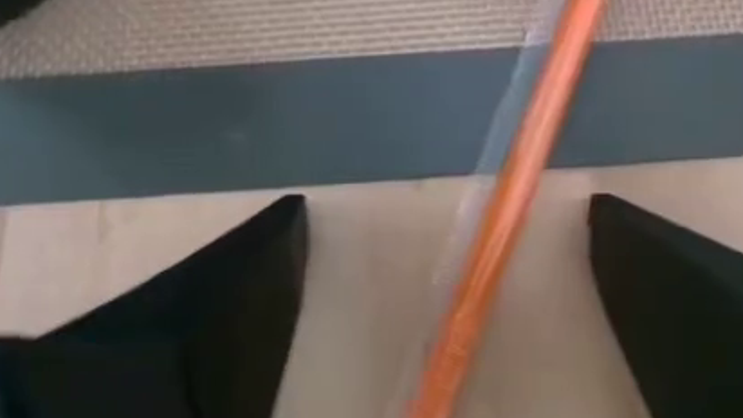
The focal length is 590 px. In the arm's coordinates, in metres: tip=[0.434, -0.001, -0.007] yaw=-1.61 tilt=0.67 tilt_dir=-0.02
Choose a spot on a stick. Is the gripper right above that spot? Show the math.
Stick: at (529, 163)
Where the gripper would land: (453, 227)
Offset right in the image ≈ 0.014 m
Offset up in the image ≈ 0.011 m
Image right, in the arm's axes = (cos(yaw), sin(yaw)) = (cos(-1.61), sin(-1.61)) = (-0.039, -0.999)
Image up, in the arm's axes = (-sin(yaw), cos(yaw)) = (0.999, -0.039)
Move = offset right × image right + offset up × image up = 0.014 × (-0.039, -0.999) + 0.011 × (0.999, -0.039) = (0.010, -0.014) m
New position = tip + move = (0.434, -0.001) + (0.010, -0.014) = (0.444, -0.015) m
Distance to move = √(0.010² + (-0.014)²) = 0.017 m
Lined up (within 0.02 m)? 0.017 < 0.02, so yes
